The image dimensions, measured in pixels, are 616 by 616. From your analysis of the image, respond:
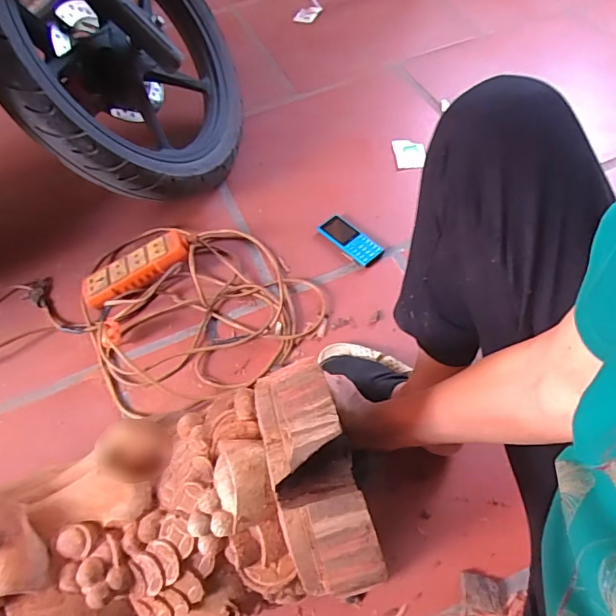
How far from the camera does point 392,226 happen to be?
88.6 centimetres

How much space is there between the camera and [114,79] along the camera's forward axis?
0.815m

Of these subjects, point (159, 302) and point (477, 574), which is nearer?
point (477, 574)

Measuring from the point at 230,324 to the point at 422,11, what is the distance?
1.055m

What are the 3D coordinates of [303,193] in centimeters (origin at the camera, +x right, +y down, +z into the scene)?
(-0.9, -23.2, 95.9)

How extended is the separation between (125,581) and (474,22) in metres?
1.473

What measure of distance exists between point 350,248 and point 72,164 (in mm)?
467

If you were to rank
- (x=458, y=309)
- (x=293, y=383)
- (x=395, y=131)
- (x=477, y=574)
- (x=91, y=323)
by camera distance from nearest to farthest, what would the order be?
1. (x=293, y=383)
2. (x=458, y=309)
3. (x=477, y=574)
4. (x=91, y=323)
5. (x=395, y=131)

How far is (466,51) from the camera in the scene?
4.067 ft

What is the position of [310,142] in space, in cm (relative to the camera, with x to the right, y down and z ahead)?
(0.5, -36.9, 105.0)

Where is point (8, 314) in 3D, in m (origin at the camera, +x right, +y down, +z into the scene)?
(-0.531, 0.011, 0.835)

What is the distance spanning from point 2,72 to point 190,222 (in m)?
0.384

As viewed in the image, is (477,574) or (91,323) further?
(91,323)

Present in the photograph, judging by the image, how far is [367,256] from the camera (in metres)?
0.837

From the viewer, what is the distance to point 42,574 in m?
0.401

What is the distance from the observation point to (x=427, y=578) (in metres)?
0.578

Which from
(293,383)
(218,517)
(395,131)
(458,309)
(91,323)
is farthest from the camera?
(395,131)

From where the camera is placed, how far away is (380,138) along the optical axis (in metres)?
1.050

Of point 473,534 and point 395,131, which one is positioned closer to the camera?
point 473,534

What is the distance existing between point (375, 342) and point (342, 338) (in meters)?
0.053

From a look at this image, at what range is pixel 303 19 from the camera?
1308 millimetres

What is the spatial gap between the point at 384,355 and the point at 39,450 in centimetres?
53.9

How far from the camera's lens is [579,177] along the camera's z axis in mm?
360
